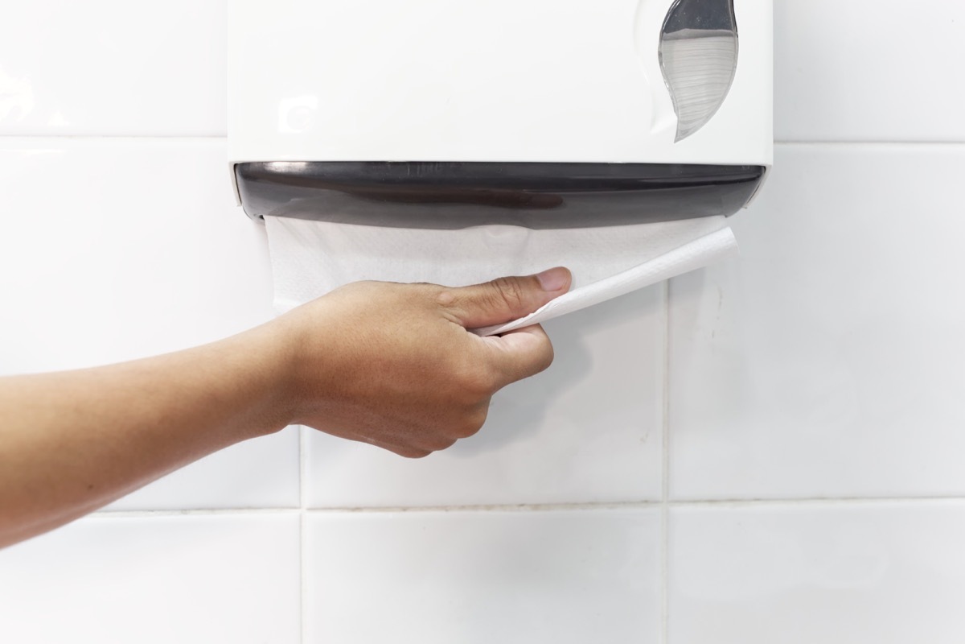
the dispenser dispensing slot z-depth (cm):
44
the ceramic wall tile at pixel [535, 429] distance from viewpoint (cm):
56
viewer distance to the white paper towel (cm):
49
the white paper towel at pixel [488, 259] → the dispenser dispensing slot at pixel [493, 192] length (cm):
6
